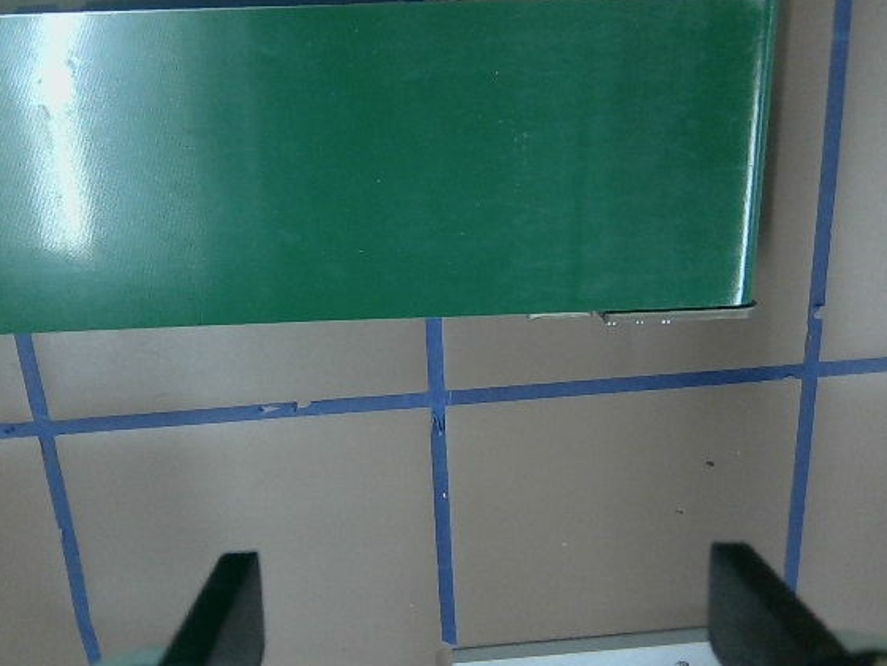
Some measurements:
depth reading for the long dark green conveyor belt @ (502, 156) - 35.4 cm.
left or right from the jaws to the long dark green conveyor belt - Right.
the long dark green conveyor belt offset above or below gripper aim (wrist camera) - 10.4 cm up.
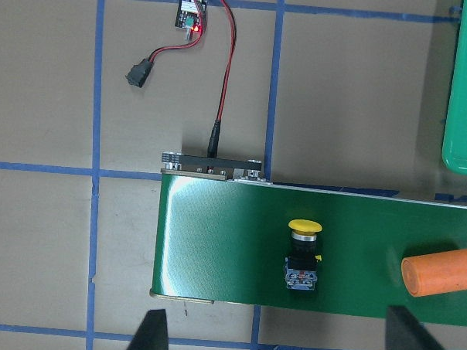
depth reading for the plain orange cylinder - 41.6 cm.
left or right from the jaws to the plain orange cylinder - Right.
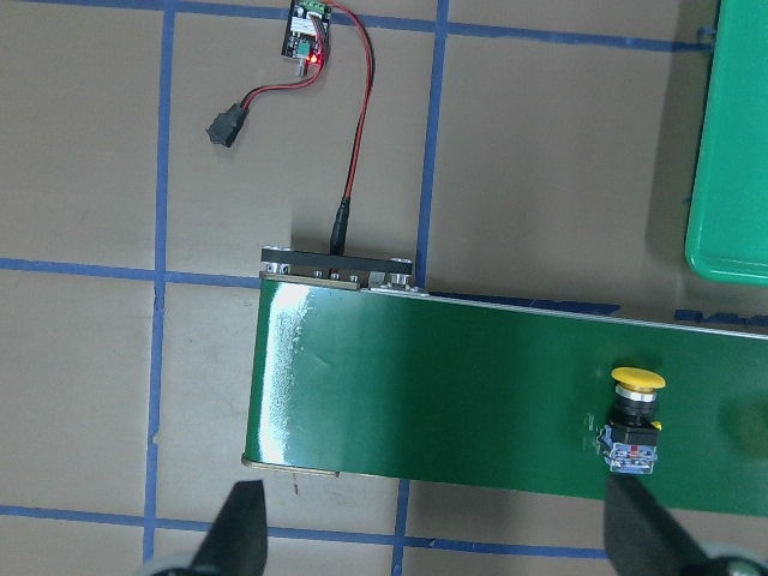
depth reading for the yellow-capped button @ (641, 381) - 43.1 cm.
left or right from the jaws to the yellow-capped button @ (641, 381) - Right.
